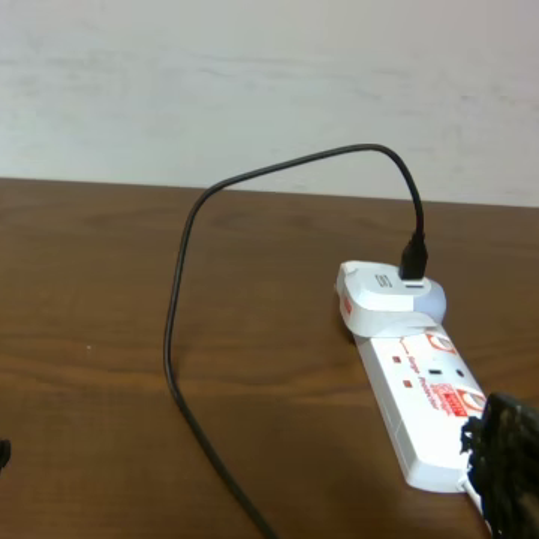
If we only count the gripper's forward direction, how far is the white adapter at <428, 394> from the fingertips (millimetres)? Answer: 165 mm.
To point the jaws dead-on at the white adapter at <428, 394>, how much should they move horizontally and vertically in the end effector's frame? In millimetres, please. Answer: It's 124 mm right and 122 mm down.
